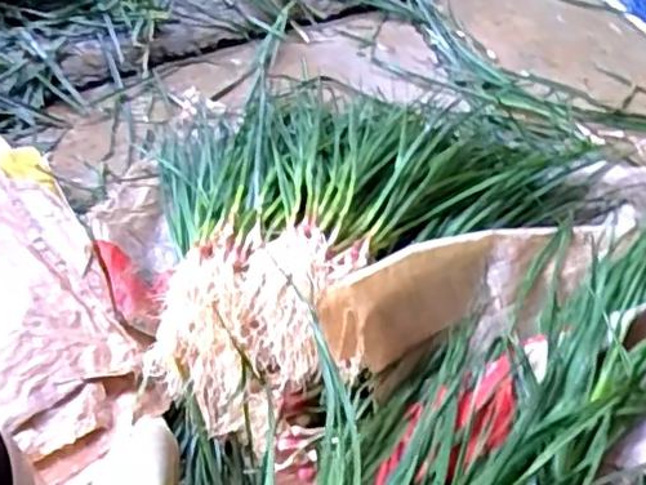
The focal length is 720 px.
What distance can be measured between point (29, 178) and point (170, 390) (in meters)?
0.479

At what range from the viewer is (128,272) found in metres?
0.997

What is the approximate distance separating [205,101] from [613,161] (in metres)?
0.702

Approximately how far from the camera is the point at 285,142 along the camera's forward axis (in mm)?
1036

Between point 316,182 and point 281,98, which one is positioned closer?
point 316,182

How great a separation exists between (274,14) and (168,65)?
251mm

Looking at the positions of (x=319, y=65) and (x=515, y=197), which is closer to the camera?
(x=515, y=197)

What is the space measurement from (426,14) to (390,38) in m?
0.126

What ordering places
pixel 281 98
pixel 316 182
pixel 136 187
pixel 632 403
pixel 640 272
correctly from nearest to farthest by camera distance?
pixel 632 403, pixel 640 272, pixel 316 182, pixel 136 187, pixel 281 98

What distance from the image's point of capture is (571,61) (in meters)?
1.436

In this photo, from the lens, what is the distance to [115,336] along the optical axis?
92.5 cm

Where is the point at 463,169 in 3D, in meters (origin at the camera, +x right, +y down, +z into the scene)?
(0.192, -0.100, 0.983)

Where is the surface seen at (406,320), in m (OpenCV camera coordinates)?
(0.090, 0.084, 0.776)

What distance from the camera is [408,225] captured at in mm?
867

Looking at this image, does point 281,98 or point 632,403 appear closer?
point 632,403

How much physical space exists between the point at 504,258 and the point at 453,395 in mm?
199

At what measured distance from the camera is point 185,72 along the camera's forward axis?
1.412 metres

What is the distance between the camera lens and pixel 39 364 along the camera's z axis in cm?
87.7

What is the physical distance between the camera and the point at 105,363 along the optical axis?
89.5 cm

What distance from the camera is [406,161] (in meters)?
0.942

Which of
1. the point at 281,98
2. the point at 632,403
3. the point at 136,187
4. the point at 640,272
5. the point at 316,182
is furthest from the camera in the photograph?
the point at 281,98

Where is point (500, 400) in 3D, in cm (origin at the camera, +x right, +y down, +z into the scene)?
(15.8, 14.0, 63.7)

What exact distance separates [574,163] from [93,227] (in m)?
0.684
